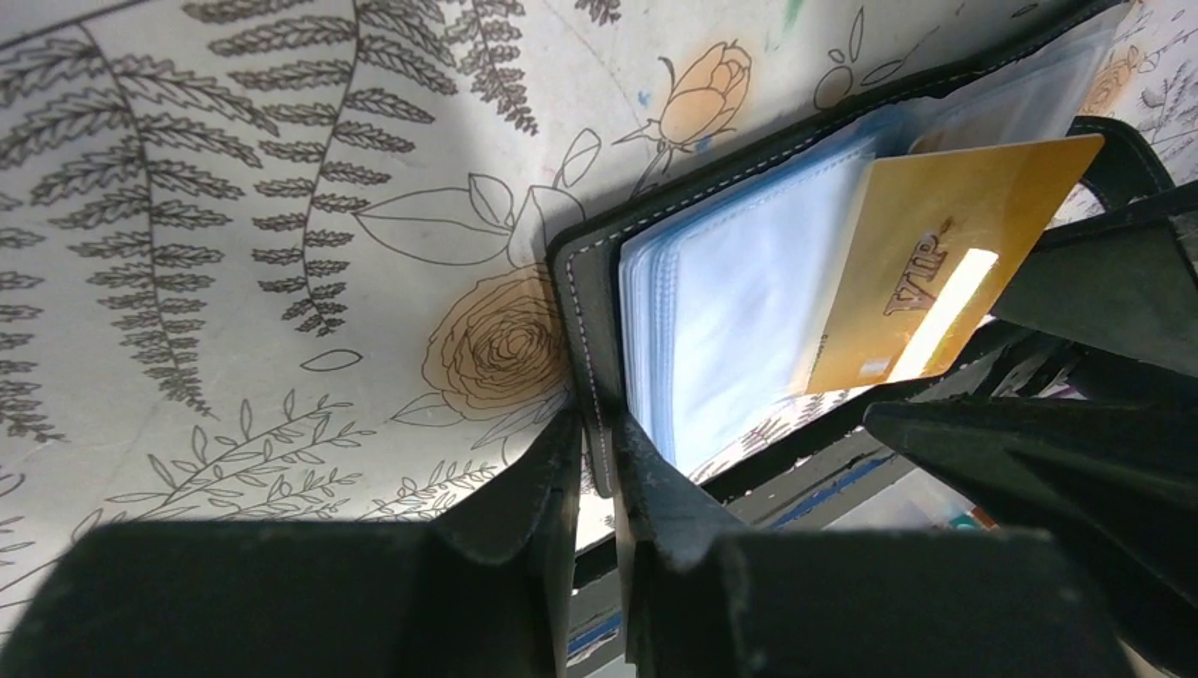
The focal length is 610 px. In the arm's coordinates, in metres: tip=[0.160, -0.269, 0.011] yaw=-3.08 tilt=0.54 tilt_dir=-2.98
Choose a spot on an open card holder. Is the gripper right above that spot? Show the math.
Open card holder: at (586, 302)
Where the gripper would land: (585, 411)
Error right in the picture ~ -0.001 m
Error up in the picture ~ 0.041 m
Picture right, in the arm's axes = (cos(yaw), sin(yaw)) = (cos(-3.08), sin(-3.08)) = (-0.998, -0.062)
Picture up, in the arm's axes = (-sin(yaw), cos(yaw)) = (0.062, -0.998)
Move = error right * picture right + error up * picture up = -0.001 * (-0.998, -0.062) + 0.041 * (0.062, -0.998) = (0.004, -0.041) m
Goal = tip + move = (0.160, -0.269) + (0.004, -0.041) = (0.164, -0.310) m
Length of the move = sqrt(0.004**2 + (-0.041)**2) = 0.041 m
Lined up (within 0.02 m)? 0.041 >= 0.02, so no
